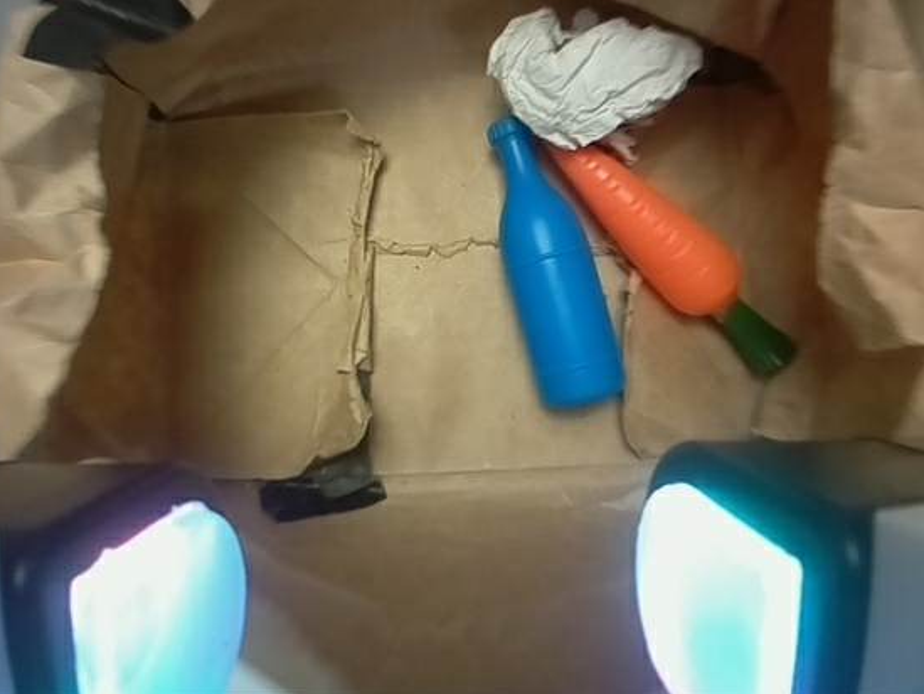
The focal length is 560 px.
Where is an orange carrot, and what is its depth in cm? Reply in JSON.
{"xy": [653, 236], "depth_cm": 20.0}
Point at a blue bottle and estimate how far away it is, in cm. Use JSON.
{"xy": [556, 297], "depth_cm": 19.9}
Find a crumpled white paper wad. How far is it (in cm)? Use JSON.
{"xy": [594, 66], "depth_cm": 18.0}
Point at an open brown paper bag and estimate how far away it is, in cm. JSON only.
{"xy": [238, 327], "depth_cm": 23.1}
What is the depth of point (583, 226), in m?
0.207
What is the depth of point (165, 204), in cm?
23.6
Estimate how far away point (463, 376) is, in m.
0.226
